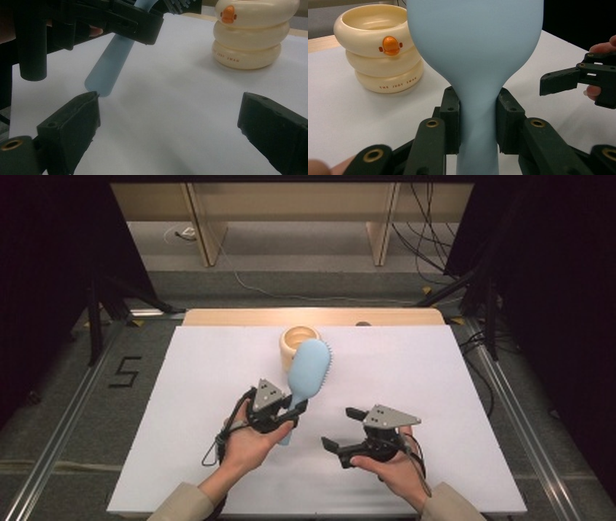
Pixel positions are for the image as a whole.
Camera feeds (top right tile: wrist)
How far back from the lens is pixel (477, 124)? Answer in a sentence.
The camera is separated from pixel (477, 124) by 8.6 cm.

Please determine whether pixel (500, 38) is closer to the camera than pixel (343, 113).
Yes.

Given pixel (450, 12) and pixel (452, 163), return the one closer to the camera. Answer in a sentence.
Measured from the camera, the closer of pixel (450, 12) and pixel (452, 163) is pixel (450, 12).

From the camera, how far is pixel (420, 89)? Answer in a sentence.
Pixel (420, 89) has a depth from the camera of 25.5 cm.

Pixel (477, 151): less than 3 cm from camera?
No.

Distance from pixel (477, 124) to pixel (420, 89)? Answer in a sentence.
The estimated distance from pixel (477, 124) to pixel (420, 89) is 18.5 cm.

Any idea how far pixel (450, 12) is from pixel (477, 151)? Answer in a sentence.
The direct distance between pixel (450, 12) and pixel (477, 151) works out to 6.9 cm.

